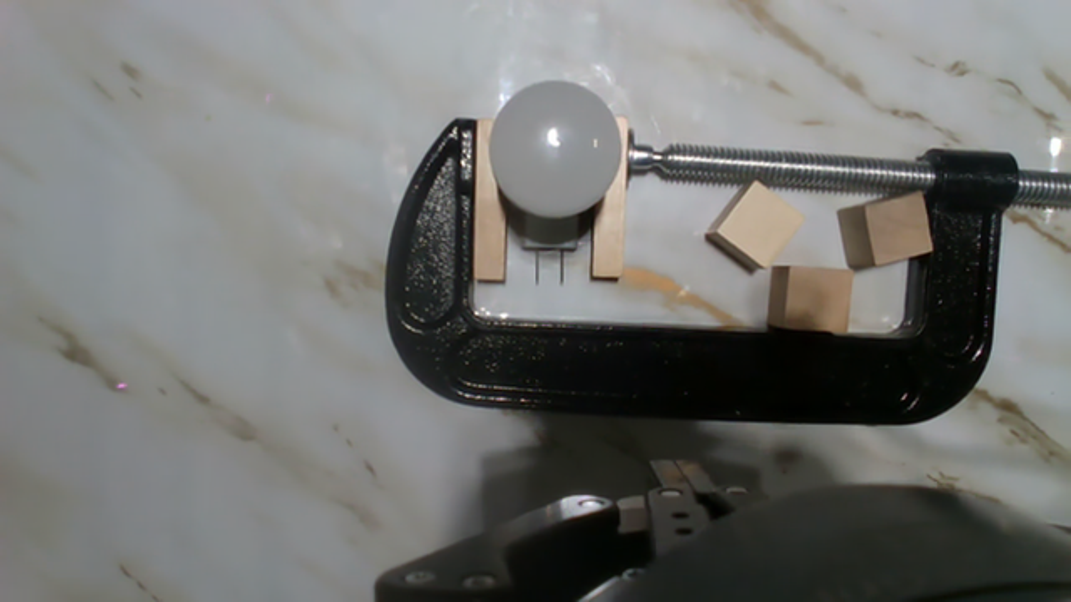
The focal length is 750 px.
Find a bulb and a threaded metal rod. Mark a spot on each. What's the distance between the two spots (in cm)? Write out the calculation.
Bulb: pixel (556, 136), depth ≈ 27.0 cm
Threaded metal rod: pixel (686, 164), depth ≈ 36.3 cm
Difference in the image plane ≈ 6.4 cm
Depth difference = 36.3 - 27.0 = 9.3 cm
Total distance = √(difference in the image plane² + depth difference²) = √(6.4² + 9.3²) = 11.3 cm
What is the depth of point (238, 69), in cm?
37.5
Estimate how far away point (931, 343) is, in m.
0.369
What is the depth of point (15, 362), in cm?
38.5
